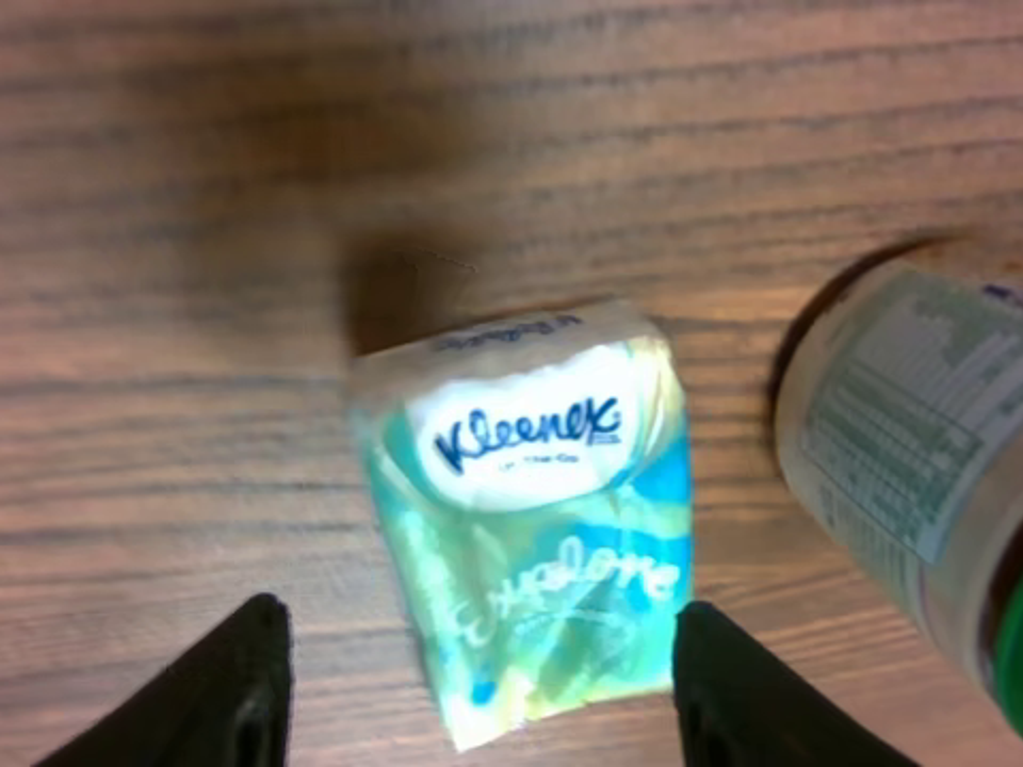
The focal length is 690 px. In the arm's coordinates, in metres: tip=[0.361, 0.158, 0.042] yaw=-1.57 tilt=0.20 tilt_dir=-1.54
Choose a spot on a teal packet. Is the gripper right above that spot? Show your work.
Teal packet: at (518, 416)
Going straight down, the gripper lands at: (475, 539)
Error right in the picture ≈ 0.007 m
Error up in the picture ≈ 0.022 m
Picture right, in the arm's axes = (cos(yaw), sin(yaw)) = (cos(-1.57), sin(-1.57)) = (0.001, -1.000)
Picture up, in the arm's axes = (-sin(yaw), cos(yaw)) = (1.000, 0.001)
Move = error right × picture right + error up × picture up = 0.007 × (0.001, -1.000) + 0.022 × (1.000, 0.001) = (0.022, -0.007) m
Goal = tip + move = (0.361, 0.158) + (0.022, -0.007) = (0.383, 0.151) m
Distance to move = √(0.022² + (-0.007)²) = 0.023 m
Lined up (within 0.02 m)? 0.023 ≥ 0.02, so no
